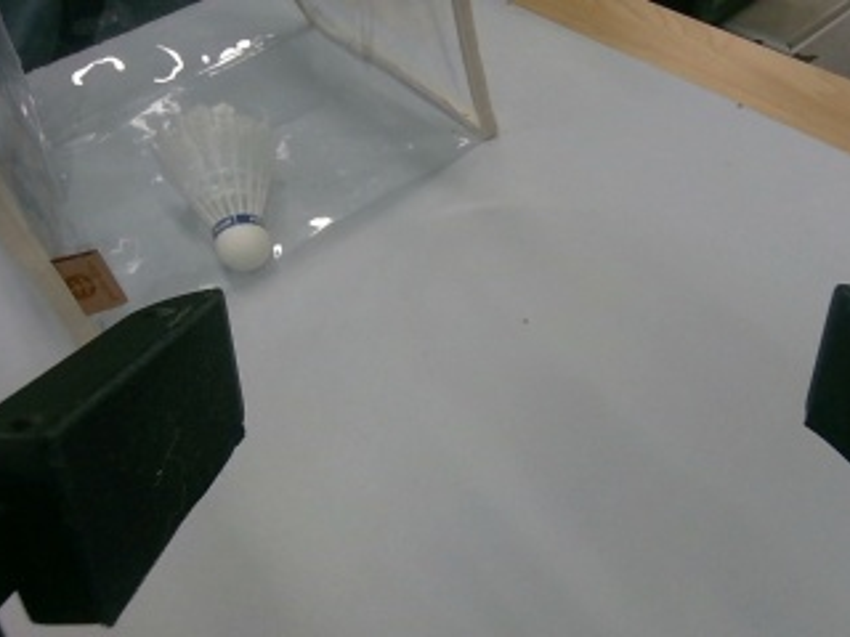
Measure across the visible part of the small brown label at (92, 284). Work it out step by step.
Actual span ≈ 2.7 cm
Opposite edges: (75, 256), (107, 309)
Apparent span = sqrt((107 - 75)^2 + (309 - 256)^2) = 62 px
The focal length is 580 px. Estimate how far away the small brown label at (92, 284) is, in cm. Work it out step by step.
Depth = focal length * actual span / apparent span = 580 * 2.7 / 62 = 25.3 cm
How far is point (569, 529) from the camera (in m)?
0.214
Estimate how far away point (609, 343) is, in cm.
25.9
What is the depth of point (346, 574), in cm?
21.1
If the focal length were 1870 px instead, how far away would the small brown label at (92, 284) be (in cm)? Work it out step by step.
Depth = focal length * actual span / apparent span = 1870 * 2.7 / 62 = 81.4 cm
